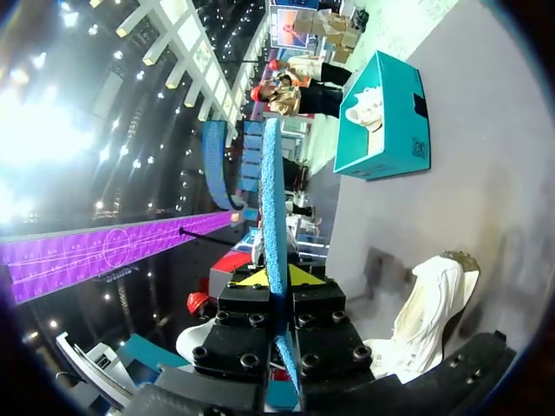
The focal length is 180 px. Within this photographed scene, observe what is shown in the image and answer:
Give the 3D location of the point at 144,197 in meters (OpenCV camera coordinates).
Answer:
(-4.623, -0.073, 4.948)

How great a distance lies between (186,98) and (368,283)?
287.78 inches

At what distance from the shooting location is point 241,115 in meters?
7.936

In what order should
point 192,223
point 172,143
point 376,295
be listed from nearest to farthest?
point 376,295, point 172,143, point 192,223

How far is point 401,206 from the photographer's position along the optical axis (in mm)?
420

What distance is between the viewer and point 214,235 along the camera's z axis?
758.6cm

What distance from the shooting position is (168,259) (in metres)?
6.444

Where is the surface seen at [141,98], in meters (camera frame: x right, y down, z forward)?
(-4.185, -3.027, 3.675)

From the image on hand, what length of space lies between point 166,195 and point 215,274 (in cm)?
340.6

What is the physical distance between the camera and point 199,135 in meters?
6.652

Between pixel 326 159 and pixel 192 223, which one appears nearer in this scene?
pixel 326 159

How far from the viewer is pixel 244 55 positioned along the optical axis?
690.3 centimetres

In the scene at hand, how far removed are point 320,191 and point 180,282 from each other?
21.437 feet

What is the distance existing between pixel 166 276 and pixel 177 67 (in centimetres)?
803.8

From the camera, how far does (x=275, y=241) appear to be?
0.272 feet

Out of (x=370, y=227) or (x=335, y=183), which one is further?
(x=335, y=183)

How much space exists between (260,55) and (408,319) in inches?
414.74

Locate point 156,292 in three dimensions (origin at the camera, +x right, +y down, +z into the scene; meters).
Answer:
(-4.978, 3.716, 5.368)

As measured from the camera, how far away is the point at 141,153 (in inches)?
173.99

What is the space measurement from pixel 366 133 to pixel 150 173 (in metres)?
6.441

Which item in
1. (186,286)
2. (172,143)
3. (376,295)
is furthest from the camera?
(186,286)

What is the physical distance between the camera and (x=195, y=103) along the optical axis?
5.906m

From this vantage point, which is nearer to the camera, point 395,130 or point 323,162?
point 395,130
